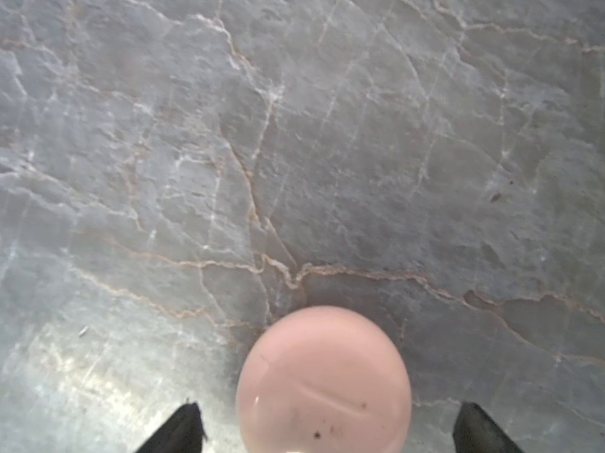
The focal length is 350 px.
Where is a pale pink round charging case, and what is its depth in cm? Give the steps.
Position in the image: (324, 401)
Edge pixels: (238, 385), (409, 419)
Size in pixels = √((409 - 238)² + (419 - 385)²) = 174 px
True size ≈ 4.8 cm
Distance from the camera = focal length × true size / size in pixels = 350 × 4.8 / 174 = 9.7 cm
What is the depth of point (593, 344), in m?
0.115
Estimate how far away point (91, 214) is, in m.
0.108
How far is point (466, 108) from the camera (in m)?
0.109
